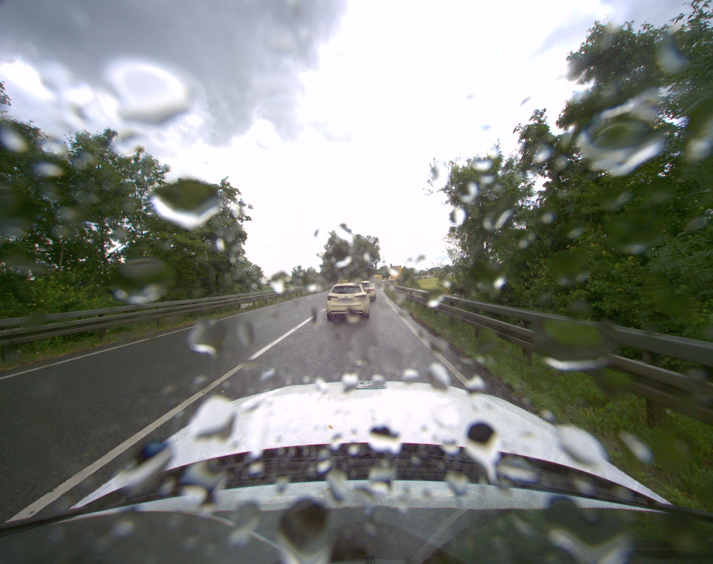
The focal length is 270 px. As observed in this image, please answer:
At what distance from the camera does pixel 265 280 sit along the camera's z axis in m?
55.9

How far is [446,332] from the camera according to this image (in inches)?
276

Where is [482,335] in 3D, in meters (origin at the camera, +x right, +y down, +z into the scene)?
(3.12, 1.40, 6.90)

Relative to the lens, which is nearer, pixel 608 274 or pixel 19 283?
pixel 608 274

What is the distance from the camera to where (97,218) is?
9.92 meters

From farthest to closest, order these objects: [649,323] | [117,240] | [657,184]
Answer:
1. [117,240]
2. [657,184]
3. [649,323]

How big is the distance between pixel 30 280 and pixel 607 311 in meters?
16.6

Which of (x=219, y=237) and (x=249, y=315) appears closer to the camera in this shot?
(x=249, y=315)

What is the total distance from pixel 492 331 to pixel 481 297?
5.66 meters

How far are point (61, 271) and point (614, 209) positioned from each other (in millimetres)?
18003

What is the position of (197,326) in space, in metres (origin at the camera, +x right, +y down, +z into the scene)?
(-5.93, 1.64, 9.64)

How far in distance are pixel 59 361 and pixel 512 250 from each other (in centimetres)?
1181

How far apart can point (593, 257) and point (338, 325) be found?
727 cm

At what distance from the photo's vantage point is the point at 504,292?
34.2 feet

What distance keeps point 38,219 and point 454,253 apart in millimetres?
17388

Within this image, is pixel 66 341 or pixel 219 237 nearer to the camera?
pixel 66 341

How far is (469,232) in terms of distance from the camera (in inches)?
583

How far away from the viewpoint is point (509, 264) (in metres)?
8.96

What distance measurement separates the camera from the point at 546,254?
7.66 meters

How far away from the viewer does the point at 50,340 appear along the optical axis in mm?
6769

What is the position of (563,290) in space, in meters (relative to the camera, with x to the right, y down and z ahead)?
(4.71, 0.24, 6.21)

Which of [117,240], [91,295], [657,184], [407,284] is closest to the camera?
[657,184]

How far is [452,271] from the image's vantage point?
1301cm
